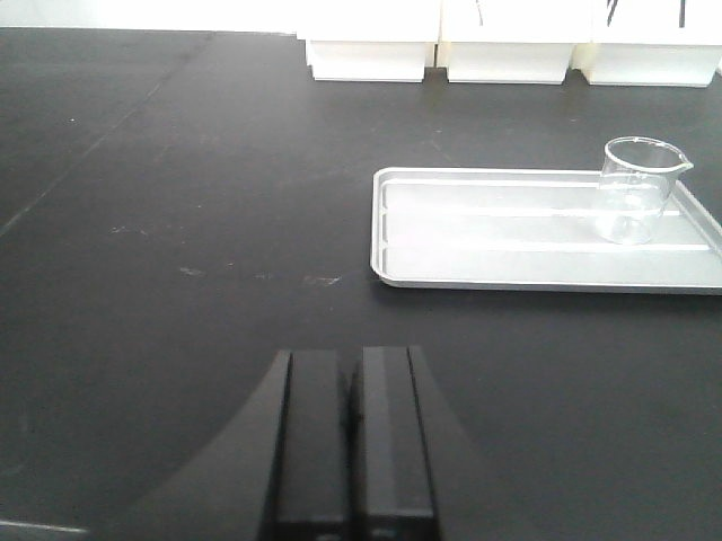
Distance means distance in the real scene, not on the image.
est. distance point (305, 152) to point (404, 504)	45.5 centimeters
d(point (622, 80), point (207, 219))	49.0 centimeters
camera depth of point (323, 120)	57.3 centimeters
